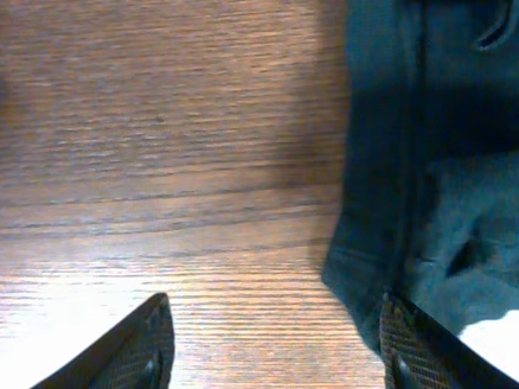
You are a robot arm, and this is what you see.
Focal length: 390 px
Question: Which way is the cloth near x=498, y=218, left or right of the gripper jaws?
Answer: Right!

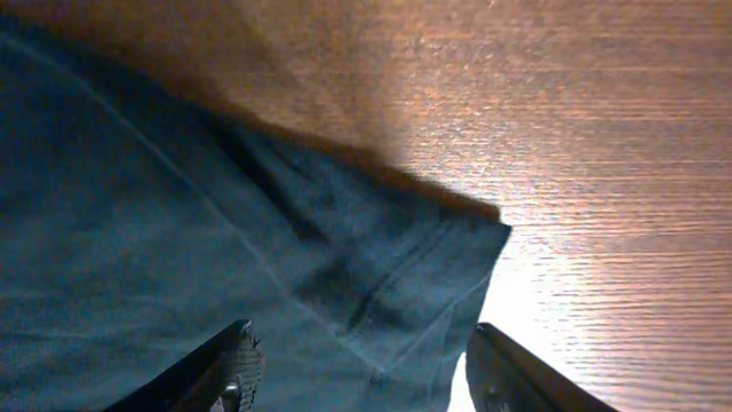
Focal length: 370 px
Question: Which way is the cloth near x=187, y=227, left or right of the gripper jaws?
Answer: Left!

